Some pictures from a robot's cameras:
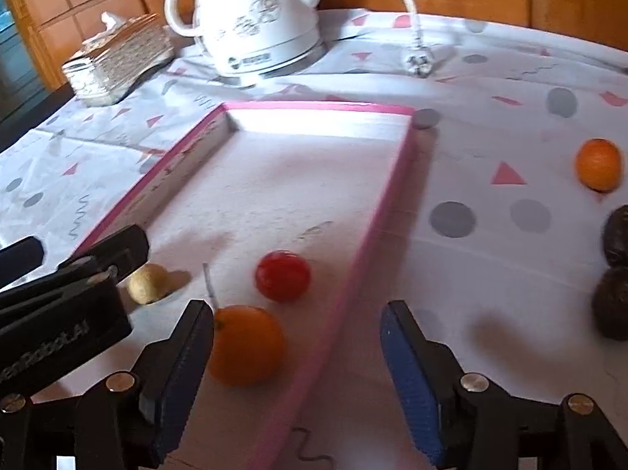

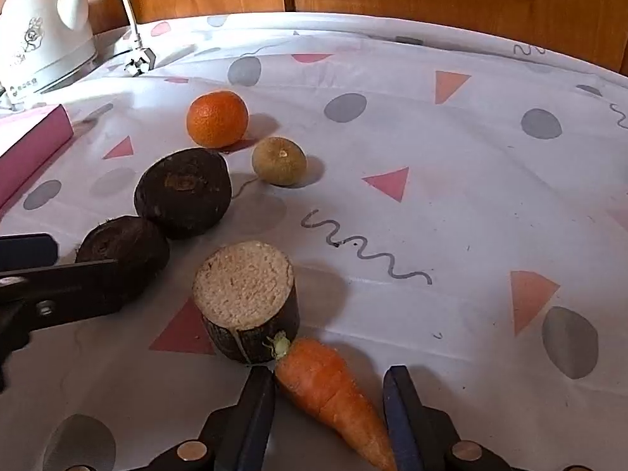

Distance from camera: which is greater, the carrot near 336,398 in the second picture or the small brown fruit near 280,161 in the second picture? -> The small brown fruit
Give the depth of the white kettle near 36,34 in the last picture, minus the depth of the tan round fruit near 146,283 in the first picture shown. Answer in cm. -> 10.0 centimeters
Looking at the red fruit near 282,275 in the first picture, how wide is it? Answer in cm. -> 3.0 centimeters
